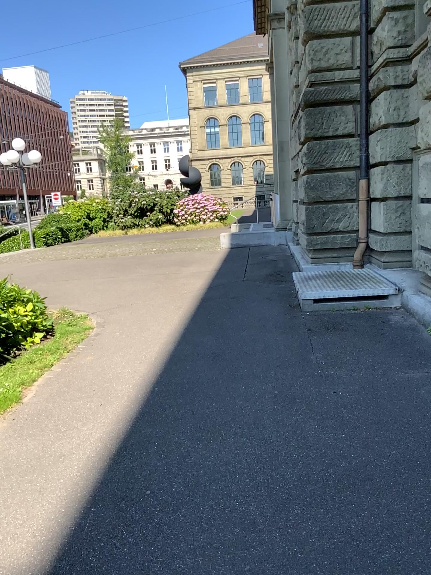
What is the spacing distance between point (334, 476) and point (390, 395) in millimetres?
1028

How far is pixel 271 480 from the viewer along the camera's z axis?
2410mm

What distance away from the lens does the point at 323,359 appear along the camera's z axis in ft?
13.0

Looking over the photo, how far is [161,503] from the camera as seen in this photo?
2301mm

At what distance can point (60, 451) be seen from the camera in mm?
2861

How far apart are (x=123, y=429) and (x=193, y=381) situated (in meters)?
0.80

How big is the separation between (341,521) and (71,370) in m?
2.76

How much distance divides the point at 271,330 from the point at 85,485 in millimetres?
2709

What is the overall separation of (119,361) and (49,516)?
205 cm

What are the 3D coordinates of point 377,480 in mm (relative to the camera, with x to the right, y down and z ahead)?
(800, 982, 2346)

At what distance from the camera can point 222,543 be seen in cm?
201

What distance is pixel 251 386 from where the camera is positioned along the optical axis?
141 inches

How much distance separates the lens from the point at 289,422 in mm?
2988

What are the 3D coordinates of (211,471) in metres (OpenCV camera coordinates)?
(-0.02, 1.01, 2.53)

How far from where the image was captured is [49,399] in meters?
3.61

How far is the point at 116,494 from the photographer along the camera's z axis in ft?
7.88

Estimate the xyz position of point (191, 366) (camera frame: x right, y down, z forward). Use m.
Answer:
(-0.20, 0.72, 4.06)
